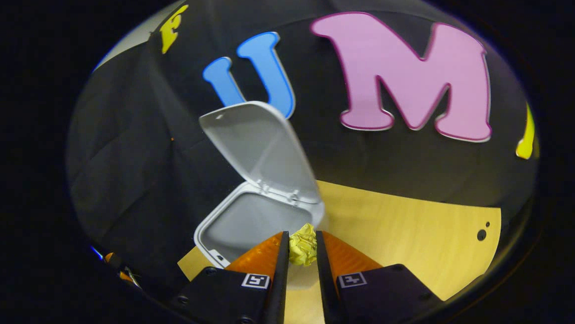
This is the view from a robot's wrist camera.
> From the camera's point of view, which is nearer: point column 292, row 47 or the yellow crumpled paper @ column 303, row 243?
the yellow crumpled paper @ column 303, row 243
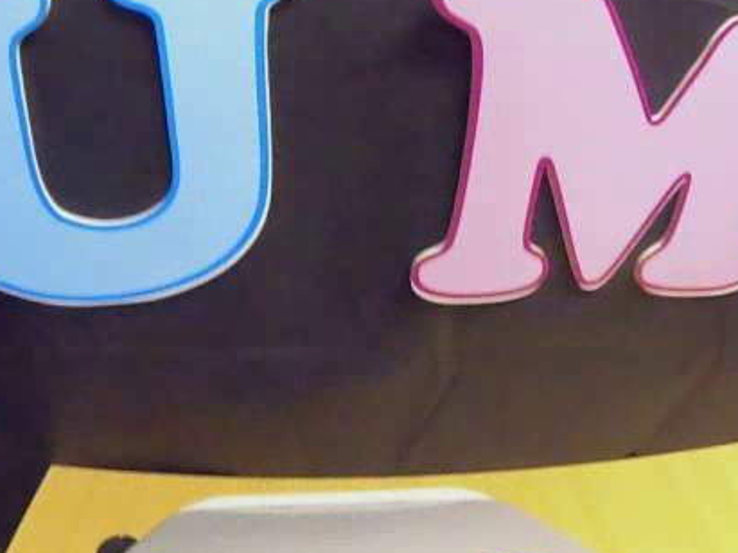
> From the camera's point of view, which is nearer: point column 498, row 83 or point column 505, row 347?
point column 498, row 83
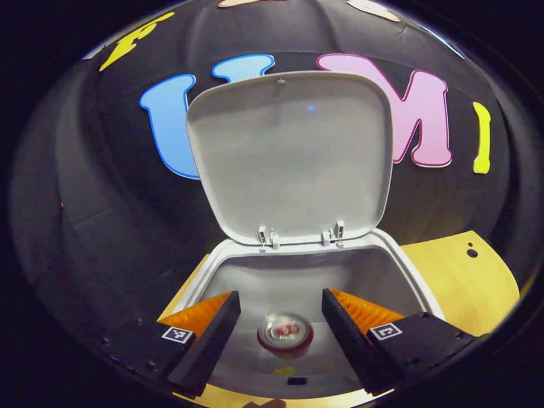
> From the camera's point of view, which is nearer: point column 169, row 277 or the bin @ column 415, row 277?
the bin @ column 415, row 277
